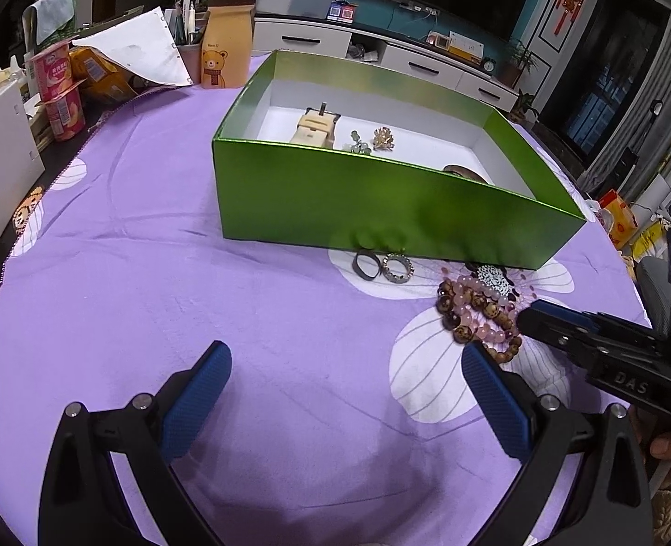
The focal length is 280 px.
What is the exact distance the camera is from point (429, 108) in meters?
0.285

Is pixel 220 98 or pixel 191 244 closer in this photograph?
pixel 191 244

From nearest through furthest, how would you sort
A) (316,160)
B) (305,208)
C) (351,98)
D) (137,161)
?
(316,160) → (305,208) → (137,161) → (351,98)

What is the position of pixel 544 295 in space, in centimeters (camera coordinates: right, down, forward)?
(19.2, 2.3, 20.9)

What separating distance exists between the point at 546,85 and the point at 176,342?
318.3cm

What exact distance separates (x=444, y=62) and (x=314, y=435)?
2.141m

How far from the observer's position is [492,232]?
0.575ft

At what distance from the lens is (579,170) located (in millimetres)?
1709

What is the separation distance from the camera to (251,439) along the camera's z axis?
114 millimetres

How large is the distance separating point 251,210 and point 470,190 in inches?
4.91

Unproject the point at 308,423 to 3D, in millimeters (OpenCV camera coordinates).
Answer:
(-13, 74, 125)

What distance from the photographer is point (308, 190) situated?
0.468 feet

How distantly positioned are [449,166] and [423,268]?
0.146m

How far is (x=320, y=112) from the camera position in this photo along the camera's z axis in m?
0.173

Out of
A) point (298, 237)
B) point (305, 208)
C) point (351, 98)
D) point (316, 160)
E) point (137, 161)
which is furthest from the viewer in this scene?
point (351, 98)

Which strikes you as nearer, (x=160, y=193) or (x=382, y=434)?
(x=382, y=434)

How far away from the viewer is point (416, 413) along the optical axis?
0.450ft

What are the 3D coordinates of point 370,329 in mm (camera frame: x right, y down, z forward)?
(20, 32, 161)

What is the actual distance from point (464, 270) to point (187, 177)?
0.231 metres

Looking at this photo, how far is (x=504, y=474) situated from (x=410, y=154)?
0.993 feet

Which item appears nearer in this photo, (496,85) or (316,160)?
(316,160)

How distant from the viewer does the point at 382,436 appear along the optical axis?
12.7 centimetres

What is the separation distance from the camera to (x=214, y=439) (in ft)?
0.359
